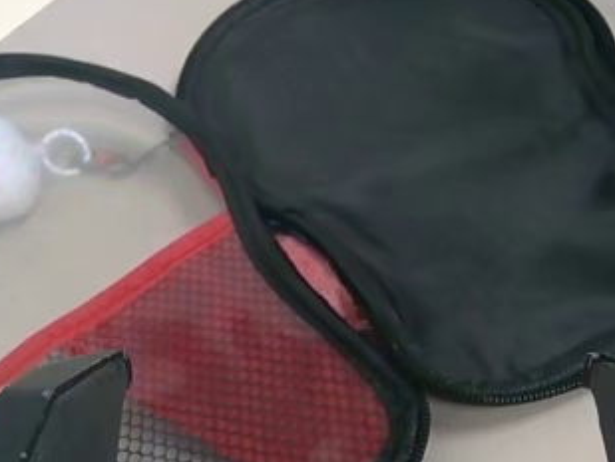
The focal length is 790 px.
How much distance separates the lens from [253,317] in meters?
0.244

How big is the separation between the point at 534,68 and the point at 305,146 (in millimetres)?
98

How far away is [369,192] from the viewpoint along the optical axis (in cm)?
28.9

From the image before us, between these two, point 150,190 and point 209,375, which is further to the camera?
point 150,190

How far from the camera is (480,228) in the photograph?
0.886ft

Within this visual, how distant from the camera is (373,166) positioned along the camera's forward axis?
0.298 m

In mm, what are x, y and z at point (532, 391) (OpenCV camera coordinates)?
(64, 46, 221)

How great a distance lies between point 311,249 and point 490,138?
0.085 m

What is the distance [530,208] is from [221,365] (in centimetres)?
11.9

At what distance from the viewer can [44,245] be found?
0.302 m

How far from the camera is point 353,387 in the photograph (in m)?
0.227

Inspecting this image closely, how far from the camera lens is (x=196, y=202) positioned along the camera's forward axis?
0.309 metres

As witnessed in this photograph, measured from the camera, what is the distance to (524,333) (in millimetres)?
237

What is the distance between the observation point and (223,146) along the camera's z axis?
0.308 meters

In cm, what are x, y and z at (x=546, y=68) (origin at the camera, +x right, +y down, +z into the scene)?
(9.5, -6.4, 32.2)

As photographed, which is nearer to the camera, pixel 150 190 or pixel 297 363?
pixel 297 363

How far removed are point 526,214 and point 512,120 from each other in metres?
0.047

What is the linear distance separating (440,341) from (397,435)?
3.5 cm

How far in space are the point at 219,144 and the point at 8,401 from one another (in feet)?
0.764

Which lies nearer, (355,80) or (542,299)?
(542,299)

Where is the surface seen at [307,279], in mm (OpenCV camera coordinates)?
(0, 16, 252)
